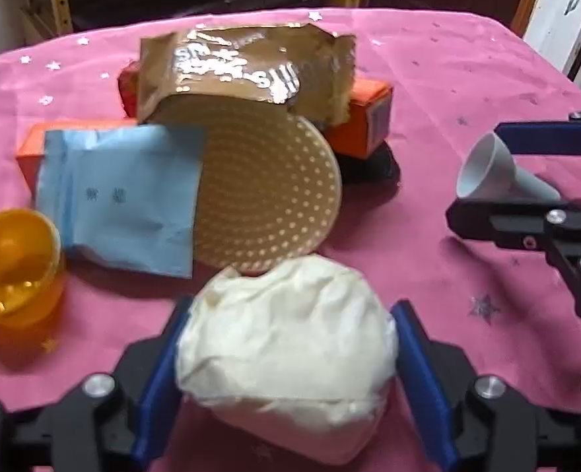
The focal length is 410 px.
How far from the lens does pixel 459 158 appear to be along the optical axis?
0.649 feet

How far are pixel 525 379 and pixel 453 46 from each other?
0.899 feet

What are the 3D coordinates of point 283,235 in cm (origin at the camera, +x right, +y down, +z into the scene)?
(-0.2, 0.0, 13.5)

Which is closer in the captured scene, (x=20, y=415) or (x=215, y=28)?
(x=20, y=415)

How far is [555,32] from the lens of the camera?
3.939 feet

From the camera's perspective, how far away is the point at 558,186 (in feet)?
0.637

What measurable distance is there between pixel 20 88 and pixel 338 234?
0.221 meters

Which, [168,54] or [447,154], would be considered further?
[447,154]

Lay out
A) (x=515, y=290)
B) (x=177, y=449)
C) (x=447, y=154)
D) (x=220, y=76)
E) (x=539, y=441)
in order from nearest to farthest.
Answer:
(x=539, y=441), (x=177, y=449), (x=220, y=76), (x=515, y=290), (x=447, y=154)

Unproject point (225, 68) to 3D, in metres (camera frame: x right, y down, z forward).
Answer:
(-0.022, -0.056, 0.127)

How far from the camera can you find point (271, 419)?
0.080m

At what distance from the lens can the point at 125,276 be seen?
13.8cm

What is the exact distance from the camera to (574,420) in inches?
2.60

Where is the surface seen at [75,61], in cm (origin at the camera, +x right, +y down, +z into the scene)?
(-14.6, -11.6, 22.9)

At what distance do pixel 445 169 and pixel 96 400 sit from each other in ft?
0.590

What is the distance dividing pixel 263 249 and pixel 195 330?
0.049 m

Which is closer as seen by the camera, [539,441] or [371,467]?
[539,441]

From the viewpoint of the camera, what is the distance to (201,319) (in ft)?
0.308

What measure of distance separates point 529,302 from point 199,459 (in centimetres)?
13.6

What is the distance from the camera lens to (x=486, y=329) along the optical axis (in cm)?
13.6

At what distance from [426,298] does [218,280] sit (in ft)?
0.265

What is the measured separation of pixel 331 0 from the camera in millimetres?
1282

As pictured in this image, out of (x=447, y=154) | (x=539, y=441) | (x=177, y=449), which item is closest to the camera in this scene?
(x=539, y=441)
